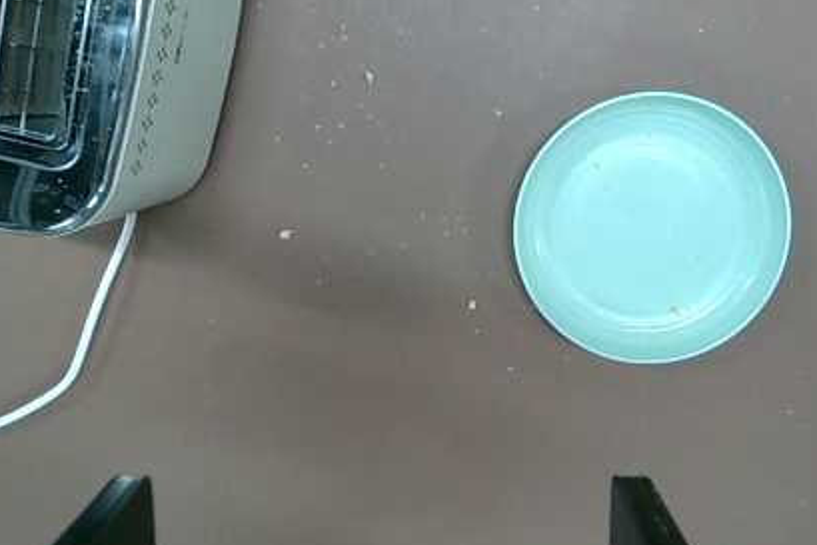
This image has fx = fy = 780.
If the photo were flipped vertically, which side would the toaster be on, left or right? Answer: Left.
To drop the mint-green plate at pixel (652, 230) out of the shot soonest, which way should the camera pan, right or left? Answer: Left.
